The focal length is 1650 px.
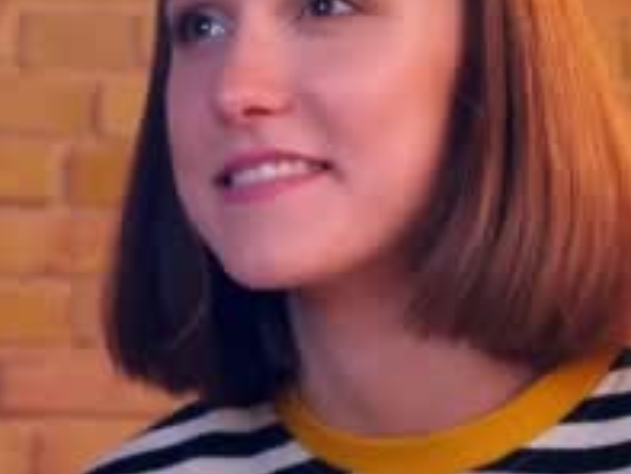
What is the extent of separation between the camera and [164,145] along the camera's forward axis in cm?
110

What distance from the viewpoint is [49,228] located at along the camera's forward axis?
181 centimetres

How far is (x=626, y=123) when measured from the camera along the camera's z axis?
1.02 m

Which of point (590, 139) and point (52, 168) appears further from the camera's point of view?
point (52, 168)

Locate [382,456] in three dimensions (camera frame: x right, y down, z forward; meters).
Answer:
(0.04, 0.12, 0.95)

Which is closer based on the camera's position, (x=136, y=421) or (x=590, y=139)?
(x=590, y=139)

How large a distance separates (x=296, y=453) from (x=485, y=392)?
12 centimetres

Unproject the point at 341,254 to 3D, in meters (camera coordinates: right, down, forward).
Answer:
(0.01, 0.01, 0.91)

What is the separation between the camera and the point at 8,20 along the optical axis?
1832mm

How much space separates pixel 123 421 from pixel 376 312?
860 millimetres

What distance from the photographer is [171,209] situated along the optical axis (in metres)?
1.10

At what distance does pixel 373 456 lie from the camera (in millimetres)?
949

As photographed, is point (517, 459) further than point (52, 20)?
No

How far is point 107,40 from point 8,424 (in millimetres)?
444

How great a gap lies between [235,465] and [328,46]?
0.88ft

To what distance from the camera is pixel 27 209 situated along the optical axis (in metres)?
1.80

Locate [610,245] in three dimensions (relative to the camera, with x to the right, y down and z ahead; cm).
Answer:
(17, 1, 96)

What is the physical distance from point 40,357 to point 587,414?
3.15 feet

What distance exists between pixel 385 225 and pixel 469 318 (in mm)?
69

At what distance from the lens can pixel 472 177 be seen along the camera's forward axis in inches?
37.2

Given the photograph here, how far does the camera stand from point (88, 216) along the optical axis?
5.96 feet
